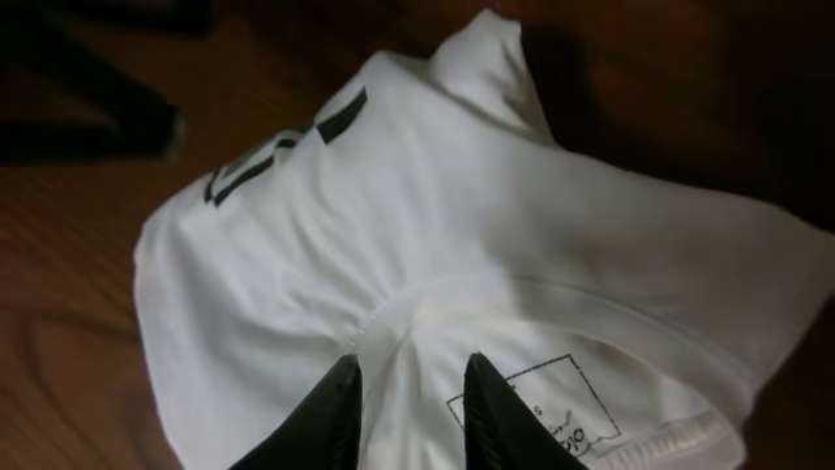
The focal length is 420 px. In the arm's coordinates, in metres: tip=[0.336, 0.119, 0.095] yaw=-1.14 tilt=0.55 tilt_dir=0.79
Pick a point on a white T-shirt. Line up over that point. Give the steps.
White T-shirt: pixel (412, 240)
Going straight down, the gripper lands at: (453, 339)
Error right in the picture ≈ -0.015 m
Error up in the picture ≈ 0.038 m
Picture right, in the arm's axes = (cos(yaw), sin(yaw)) = (cos(-1.14), sin(-1.14)) = (0.418, -0.909)
Picture up, in the arm's axes = (-sin(yaw), cos(yaw)) = (0.909, 0.418)
Move = error right × picture right + error up × picture up = -0.015 × (0.418, -0.909) + 0.038 × (0.909, 0.418) = (0.028, 0.030) m
New position = tip + move = (0.336, 0.119) + (0.028, 0.030) = (0.364, 0.149) m
Distance to move = √(0.028² + 0.030²) = 0.041 m
Lined up before moving (within 0.02 m)? 0.041 ≥ 0.02, so no
